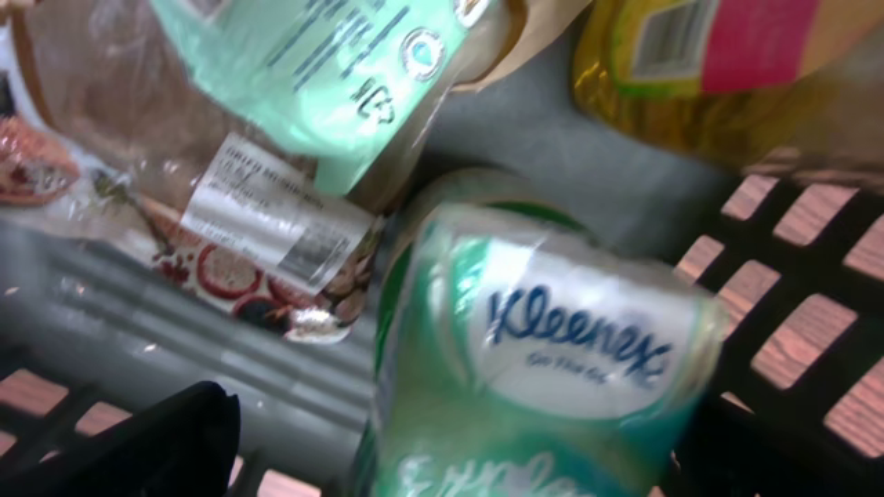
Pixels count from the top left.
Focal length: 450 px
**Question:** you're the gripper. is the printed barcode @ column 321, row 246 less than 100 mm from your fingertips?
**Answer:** yep

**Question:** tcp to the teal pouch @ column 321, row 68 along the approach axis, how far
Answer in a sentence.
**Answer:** In the pointing direction, the distance still to close between the jaws and the teal pouch @ column 321, row 68 is 46 mm.

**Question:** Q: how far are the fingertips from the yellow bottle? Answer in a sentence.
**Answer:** The distance from the fingertips to the yellow bottle is 84 mm.

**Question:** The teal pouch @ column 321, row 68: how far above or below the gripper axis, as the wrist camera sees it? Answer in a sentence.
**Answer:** In the wrist view, the vertical jog that puts the tool tip in line with the teal pouch @ column 321, row 68 is 64 mm up.

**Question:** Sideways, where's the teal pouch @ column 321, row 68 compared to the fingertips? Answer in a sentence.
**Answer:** I need to move sideways to line up with the teal pouch @ column 321, row 68, and the move is 29 mm left.

